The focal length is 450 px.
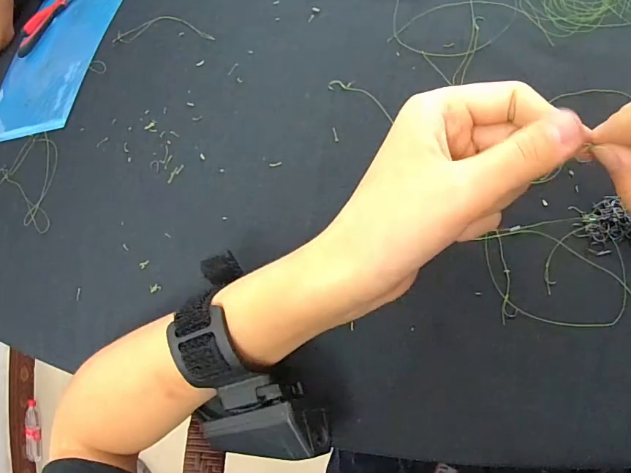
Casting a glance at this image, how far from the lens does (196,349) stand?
0.631 ft

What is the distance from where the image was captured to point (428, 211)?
14.7 cm

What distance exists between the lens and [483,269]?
0.224 metres

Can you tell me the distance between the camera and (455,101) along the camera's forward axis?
16.6 cm

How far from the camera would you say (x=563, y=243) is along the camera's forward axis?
211mm

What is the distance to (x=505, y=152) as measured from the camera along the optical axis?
5.65 inches

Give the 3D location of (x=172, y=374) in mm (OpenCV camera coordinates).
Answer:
(-74, 65, 208)

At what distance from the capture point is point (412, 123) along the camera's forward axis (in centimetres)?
16.7

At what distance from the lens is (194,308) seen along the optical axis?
0.195m

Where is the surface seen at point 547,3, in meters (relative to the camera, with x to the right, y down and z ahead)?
(0.147, -0.165, 0.247)

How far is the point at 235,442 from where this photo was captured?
212mm

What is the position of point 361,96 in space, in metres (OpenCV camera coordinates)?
(0.026, -0.089, 0.273)
